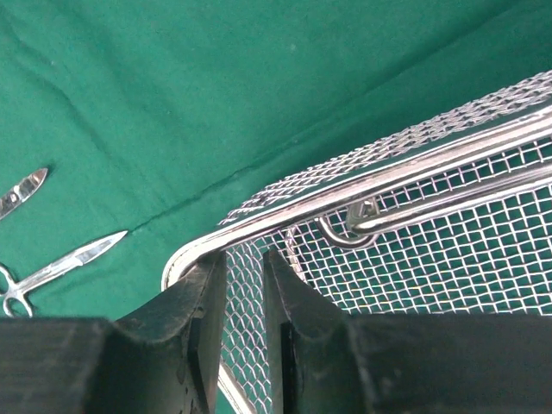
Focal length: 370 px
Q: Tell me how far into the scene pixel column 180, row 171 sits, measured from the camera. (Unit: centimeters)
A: Around 18.8 centimeters.
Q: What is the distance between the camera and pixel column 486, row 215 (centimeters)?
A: Roughly 15.8 centimeters.
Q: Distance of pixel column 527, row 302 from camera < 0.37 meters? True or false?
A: True
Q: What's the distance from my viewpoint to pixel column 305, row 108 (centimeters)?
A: The camera is 15.8 centimeters from pixel column 305, row 108.
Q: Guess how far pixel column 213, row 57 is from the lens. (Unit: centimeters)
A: Estimated at 16.0 centimeters.
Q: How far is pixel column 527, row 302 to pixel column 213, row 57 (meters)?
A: Best guess: 0.174 meters.
